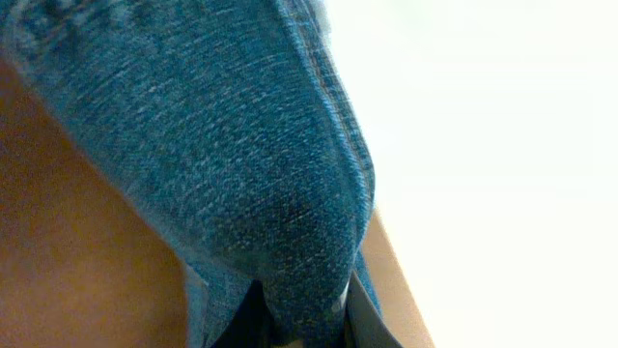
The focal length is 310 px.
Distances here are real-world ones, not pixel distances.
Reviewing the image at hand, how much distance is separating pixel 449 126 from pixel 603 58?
0.512ft

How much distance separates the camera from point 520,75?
35.0 cm

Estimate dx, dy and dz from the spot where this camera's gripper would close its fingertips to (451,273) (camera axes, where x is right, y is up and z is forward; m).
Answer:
(0.168, -0.082, 0.273)

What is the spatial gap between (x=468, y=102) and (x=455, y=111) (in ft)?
0.066

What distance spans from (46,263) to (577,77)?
18.33 inches

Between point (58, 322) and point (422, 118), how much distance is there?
34.6cm

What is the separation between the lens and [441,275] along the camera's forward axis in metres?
0.360

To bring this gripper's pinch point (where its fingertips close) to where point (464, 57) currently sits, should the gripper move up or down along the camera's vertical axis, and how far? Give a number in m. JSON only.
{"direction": "up", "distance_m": 0.170}

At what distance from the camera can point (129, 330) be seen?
6.05 inches

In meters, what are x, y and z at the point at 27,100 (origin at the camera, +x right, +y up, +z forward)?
(-0.137, 0.036, 0.151)

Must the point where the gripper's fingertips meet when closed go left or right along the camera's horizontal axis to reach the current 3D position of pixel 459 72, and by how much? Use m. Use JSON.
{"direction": "right", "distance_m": 0.176}

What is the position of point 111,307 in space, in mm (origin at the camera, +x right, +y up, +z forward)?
(-96, -64, 150)

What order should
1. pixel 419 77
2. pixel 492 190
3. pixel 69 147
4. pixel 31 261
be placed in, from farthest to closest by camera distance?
pixel 492 190
pixel 419 77
pixel 69 147
pixel 31 261

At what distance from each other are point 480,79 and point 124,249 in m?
0.390

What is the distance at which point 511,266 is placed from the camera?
38.8 centimetres

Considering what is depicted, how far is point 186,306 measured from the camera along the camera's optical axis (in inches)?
7.14

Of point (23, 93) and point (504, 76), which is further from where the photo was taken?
point (504, 76)

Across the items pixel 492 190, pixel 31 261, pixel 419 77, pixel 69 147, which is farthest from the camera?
pixel 492 190

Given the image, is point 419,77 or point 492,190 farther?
point 492,190

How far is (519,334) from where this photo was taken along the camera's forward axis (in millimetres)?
393

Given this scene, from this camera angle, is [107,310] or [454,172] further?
[454,172]

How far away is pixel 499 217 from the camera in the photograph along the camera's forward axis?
38.6cm

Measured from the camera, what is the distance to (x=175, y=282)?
18.0cm

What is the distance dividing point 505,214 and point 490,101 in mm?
139

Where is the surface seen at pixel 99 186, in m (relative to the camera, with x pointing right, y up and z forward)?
(-0.111, -0.006, 0.164)

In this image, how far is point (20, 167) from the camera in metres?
0.140

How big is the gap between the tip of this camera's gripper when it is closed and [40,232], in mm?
127
